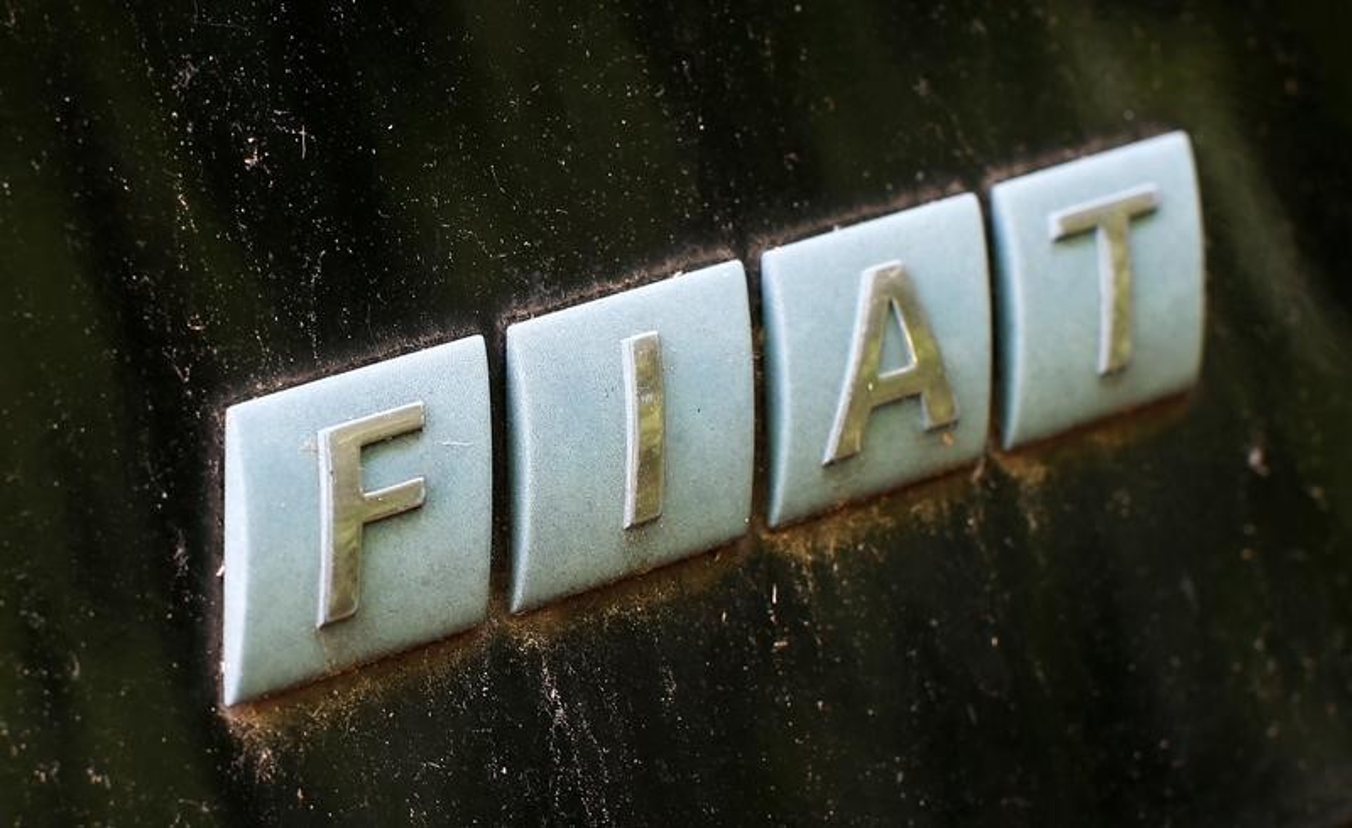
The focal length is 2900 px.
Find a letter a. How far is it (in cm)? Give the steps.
Pixel: (869, 360)
Opposite edges: (857, 453), (904, 267)
Size in the image = sqrt((904 - 857)**2 + (453 - 267)**2) = 192 px
Physical size ~ 2.0 cm
Distance from the camera = focal length * physical size / size in the image = 2900 * 2.0 / 192 = 30.2 cm
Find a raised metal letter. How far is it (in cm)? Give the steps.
Pixel: (355, 504)
Opposite edges: (325, 626), (379, 413)
Size in the image = sqrt((379 - 325)**2 + (626 - 413)**2) = 220 px
Physical size ~ 2.0 cm
Distance from the camera = focal length * physical size / size in the image = 2900 * 2.0 / 220 = 26.4 cm
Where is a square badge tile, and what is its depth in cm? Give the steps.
Pixel: (355, 516)
Opposite edges: (247, 698), (470, 337)
Size in the image = sqrt((470 - 247)**2 + (698 - 337)**2) = 424 px
Physical size ~ 3.9 cm
Distance from the camera = focal length * physical size / size in the image = 2900 * 3.9 / 424 = 26.7 cm
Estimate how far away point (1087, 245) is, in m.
0.323
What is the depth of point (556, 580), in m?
0.286
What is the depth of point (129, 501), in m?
0.261
